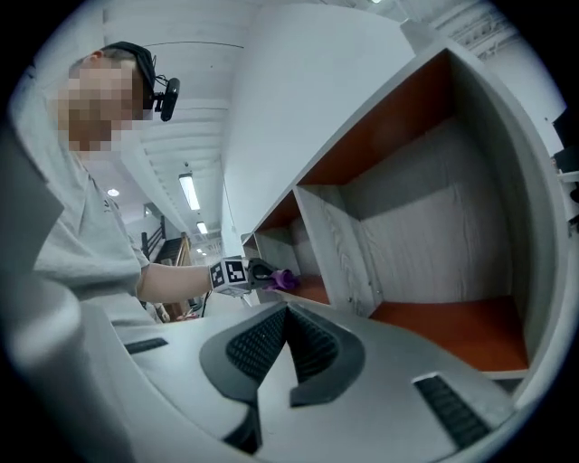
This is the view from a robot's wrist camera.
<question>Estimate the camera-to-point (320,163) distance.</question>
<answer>0.167 metres</answer>
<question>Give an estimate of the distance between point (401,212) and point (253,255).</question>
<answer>0.677 metres</answer>
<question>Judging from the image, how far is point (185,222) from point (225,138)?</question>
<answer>3.033 metres</answer>
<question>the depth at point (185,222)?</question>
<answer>3.225 metres</answer>
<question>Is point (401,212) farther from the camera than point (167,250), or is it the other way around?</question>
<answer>Point (167,250)</answer>
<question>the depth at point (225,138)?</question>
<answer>1.282 metres</answer>
